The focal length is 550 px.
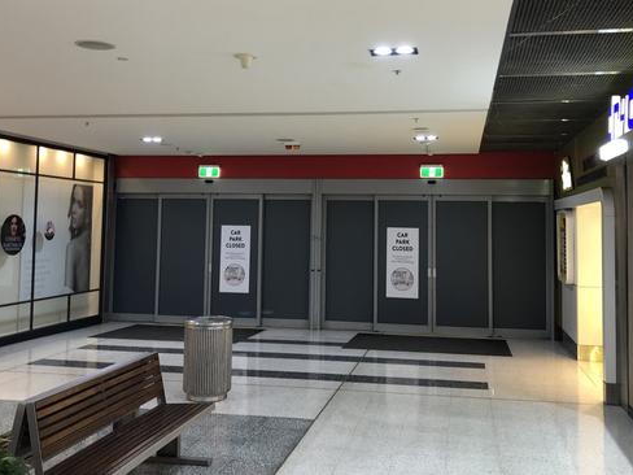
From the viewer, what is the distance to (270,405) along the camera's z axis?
5182 mm

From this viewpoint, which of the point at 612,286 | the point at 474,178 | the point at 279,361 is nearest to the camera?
the point at 612,286

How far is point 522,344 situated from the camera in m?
8.45

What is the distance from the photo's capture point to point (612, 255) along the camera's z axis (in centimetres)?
542

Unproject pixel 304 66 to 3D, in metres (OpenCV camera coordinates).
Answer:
(-0.10, -1.47, 4.74)

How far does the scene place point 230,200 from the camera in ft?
33.4

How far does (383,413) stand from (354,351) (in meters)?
2.88

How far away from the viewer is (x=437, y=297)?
933 centimetres

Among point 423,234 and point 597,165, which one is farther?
point 423,234

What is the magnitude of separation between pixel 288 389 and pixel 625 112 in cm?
409

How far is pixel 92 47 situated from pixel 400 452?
3.90 metres

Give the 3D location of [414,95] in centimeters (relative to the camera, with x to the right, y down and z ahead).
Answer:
(100, -145, 557)

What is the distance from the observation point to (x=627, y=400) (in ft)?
16.6

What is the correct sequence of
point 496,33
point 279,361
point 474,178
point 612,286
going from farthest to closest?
point 474,178 > point 279,361 > point 612,286 > point 496,33

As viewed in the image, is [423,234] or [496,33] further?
[423,234]

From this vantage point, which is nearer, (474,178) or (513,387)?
(513,387)

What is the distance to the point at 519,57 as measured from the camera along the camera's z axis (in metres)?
4.40

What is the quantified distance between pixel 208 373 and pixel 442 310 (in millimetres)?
5204

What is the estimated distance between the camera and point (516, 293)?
9064mm

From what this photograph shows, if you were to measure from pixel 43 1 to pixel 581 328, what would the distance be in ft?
23.3

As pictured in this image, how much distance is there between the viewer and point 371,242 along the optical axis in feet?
31.7

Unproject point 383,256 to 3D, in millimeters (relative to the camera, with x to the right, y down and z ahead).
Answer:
(1173, 329, 9587)

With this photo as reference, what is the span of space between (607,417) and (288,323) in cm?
585
